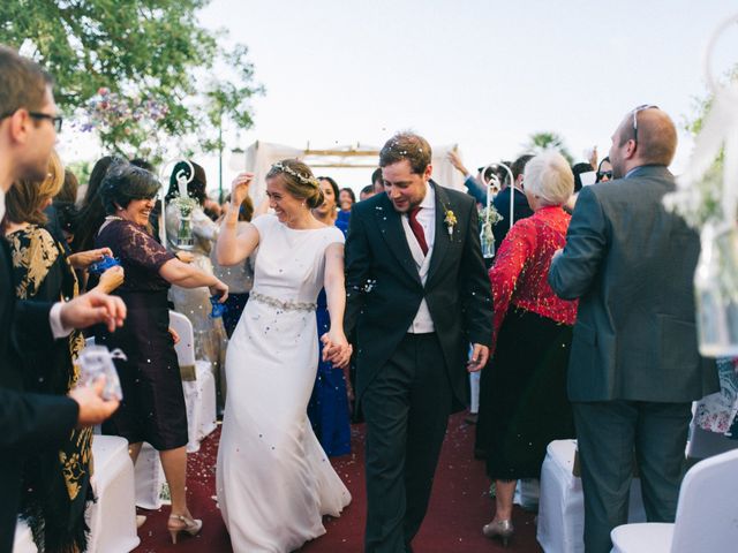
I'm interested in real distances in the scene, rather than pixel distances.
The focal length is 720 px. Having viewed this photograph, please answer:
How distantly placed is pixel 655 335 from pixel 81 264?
2406mm

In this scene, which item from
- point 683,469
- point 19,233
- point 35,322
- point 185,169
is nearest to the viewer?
point 35,322

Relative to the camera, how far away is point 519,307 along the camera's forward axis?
12.1 ft

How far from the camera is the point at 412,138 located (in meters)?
3.17

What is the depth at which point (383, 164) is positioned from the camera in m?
3.19

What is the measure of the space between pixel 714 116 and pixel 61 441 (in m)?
1.46

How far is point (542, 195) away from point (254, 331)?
1590 mm

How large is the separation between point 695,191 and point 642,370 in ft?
5.90

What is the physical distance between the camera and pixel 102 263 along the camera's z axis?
10.4 ft

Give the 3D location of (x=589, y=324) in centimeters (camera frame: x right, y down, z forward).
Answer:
(87, 19, 284)

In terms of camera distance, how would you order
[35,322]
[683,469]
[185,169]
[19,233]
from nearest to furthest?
[35,322]
[19,233]
[683,469]
[185,169]

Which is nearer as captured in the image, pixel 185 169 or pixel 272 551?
pixel 272 551

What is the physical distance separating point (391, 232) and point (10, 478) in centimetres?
191

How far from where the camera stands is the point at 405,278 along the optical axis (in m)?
3.15

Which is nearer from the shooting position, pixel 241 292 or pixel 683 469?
pixel 683 469

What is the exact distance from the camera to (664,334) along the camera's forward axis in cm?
271

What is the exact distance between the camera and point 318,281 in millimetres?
3658

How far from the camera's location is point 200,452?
5.22m

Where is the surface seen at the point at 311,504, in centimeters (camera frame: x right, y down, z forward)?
(-30, 118, 373)

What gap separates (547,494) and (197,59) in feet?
50.4

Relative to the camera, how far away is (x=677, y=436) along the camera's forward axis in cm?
281

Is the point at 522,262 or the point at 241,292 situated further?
the point at 241,292

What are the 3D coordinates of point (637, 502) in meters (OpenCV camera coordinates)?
(1.27, 1.07, 3.41)
